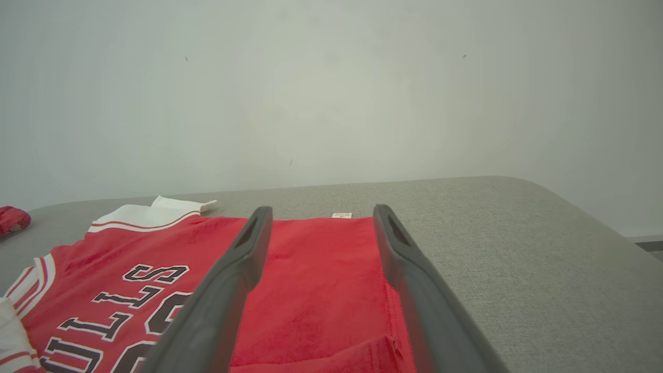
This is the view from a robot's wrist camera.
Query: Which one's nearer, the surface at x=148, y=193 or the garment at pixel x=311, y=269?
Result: garment at pixel x=311, y=269
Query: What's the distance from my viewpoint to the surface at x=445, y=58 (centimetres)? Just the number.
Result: 50.2
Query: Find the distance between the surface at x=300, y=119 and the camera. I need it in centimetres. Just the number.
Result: 56.7
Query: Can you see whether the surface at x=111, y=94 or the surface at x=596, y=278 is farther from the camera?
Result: surface at x=111, y=94
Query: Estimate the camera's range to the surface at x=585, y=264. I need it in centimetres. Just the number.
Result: 24.4
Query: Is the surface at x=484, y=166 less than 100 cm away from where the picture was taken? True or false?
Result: true
